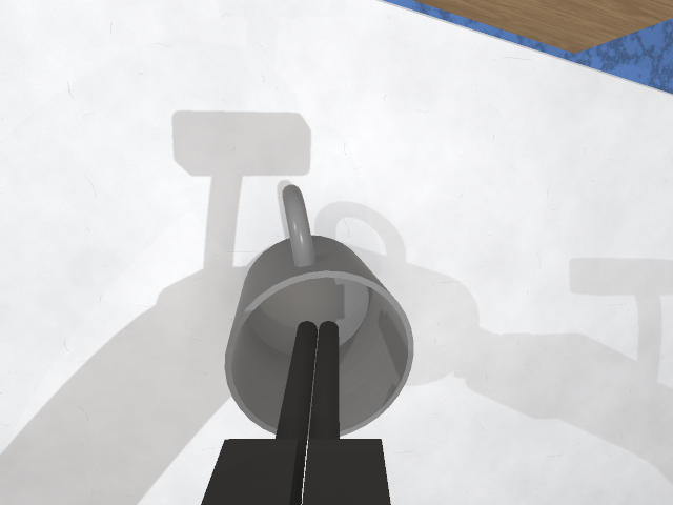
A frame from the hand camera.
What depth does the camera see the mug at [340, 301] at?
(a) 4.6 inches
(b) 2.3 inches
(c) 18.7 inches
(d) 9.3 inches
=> (d) 9.3 inches
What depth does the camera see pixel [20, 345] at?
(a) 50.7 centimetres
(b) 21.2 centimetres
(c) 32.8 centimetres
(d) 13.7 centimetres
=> (b) 21.2 centimetres
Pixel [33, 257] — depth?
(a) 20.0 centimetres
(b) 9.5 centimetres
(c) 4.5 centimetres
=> (a) 20.0 centimetres
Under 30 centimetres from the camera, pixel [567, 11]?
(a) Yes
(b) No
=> (b) No
